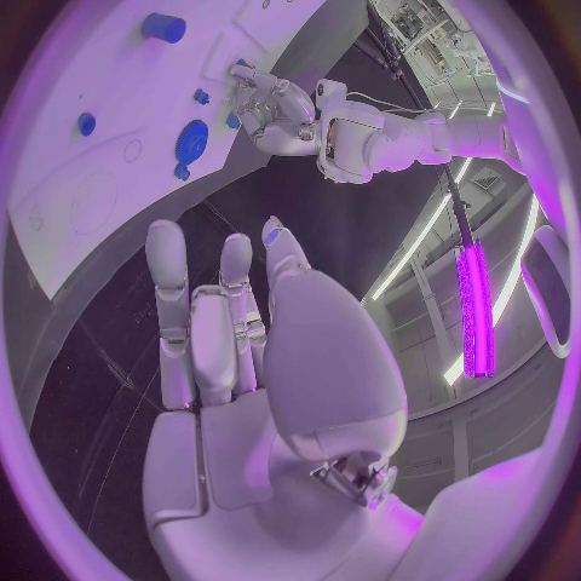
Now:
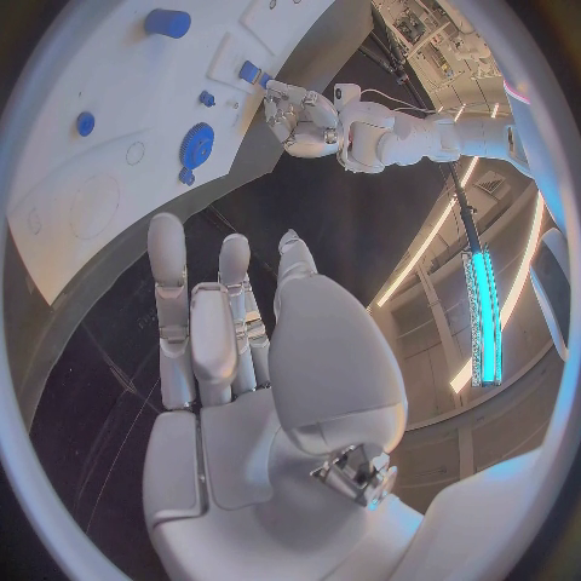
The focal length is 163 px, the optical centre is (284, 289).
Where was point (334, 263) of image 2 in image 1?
[328, 255]
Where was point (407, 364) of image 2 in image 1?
[401, 357]
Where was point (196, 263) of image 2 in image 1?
[192, 257]
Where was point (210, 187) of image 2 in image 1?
[204, 181]
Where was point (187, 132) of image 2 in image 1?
[182, 129]
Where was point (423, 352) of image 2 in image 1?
[417, 345]
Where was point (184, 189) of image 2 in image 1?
[179, 184]
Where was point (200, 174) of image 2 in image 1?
[195, 170]
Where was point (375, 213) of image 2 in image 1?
[369, 207]
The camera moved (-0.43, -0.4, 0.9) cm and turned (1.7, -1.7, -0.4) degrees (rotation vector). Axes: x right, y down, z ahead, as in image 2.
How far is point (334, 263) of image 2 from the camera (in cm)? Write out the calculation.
Match in image 1: (328, 255)
Lens distortion: small
Corrected for the turn = (328, 255) rotated by (-1.7, 1.7, 0.4) degrees = (333, 260)
Disparity in y = 260 - 263 = -3 px, too small to triangulate
Depth by eye ≈ 113.0 cm
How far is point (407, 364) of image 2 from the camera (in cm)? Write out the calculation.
Match in image 1: (401, 357)
Lens distortion: too large to triangulate
Depth by eye ≈ 219.3 cm
